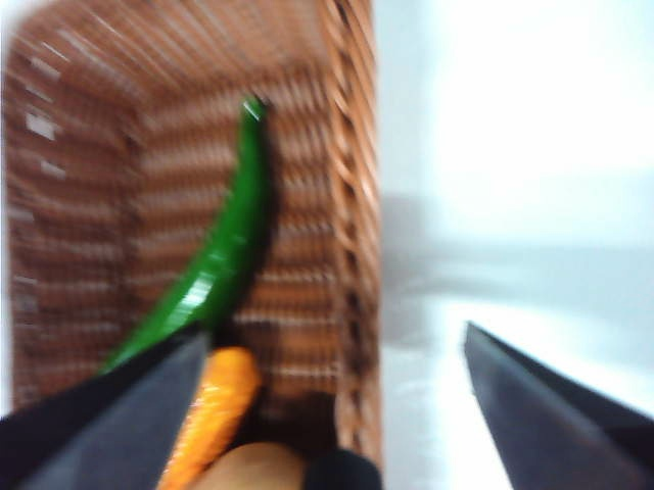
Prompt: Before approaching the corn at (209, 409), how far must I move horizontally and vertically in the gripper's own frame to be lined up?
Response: 4.7 cm to the left / 5.0 cm down

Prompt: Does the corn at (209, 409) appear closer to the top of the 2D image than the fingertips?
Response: no

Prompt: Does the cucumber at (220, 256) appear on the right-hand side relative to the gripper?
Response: no

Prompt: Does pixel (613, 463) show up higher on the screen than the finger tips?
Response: no

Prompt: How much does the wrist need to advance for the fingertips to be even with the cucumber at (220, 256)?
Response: 6.4 cm

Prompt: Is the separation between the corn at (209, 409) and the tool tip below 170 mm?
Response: yes

